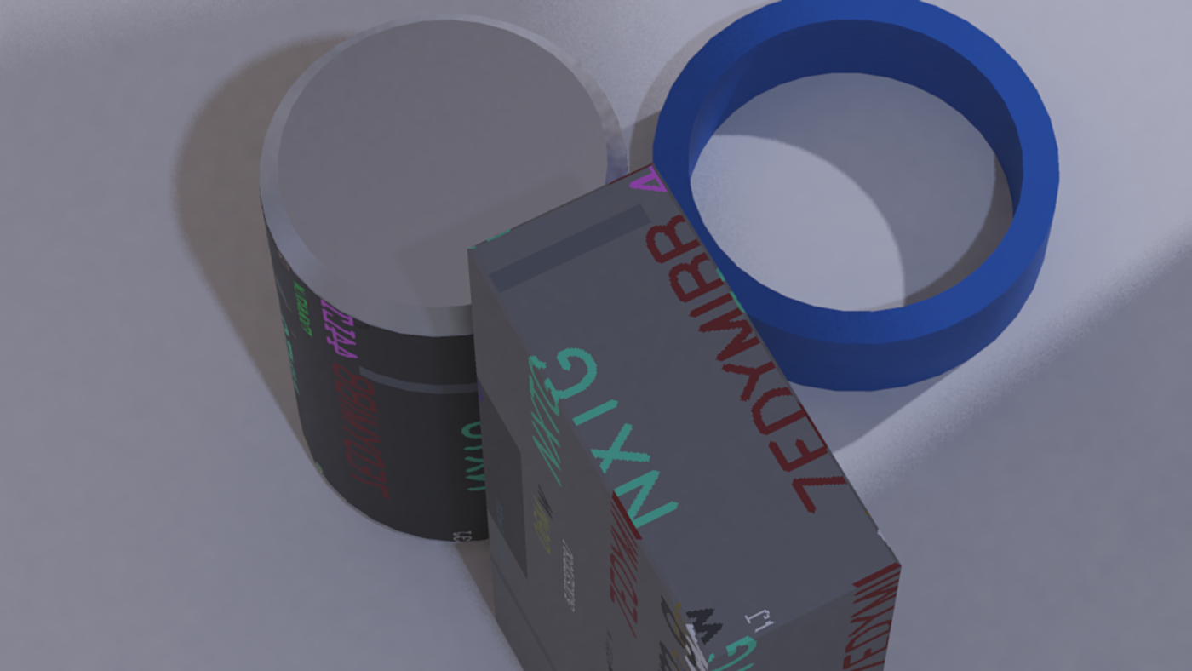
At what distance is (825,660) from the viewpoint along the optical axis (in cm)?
64.7

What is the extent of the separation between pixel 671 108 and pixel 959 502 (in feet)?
0.365

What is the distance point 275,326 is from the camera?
0.841 m

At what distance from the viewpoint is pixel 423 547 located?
0.816 meters

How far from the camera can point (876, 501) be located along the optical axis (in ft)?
2.692

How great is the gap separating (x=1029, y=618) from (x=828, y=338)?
0.076 m

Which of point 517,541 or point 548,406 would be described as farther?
point 517,541

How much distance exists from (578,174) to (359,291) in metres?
0.050

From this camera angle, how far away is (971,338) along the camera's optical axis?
2.710 ft

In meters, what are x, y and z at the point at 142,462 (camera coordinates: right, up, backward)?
(-0.102, -0.029, -0.826)

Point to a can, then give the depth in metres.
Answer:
[397,233], 0.727 metres

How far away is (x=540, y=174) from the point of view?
73.3cm

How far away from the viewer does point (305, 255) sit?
0.726 metres

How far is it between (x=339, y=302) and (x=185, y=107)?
158mm

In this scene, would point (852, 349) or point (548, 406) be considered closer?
point (548, 406)

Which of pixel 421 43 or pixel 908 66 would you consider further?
pixel 908 66

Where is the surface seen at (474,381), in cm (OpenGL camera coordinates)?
(-2.4, -0.9, -74.1)

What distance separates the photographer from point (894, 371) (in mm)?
826
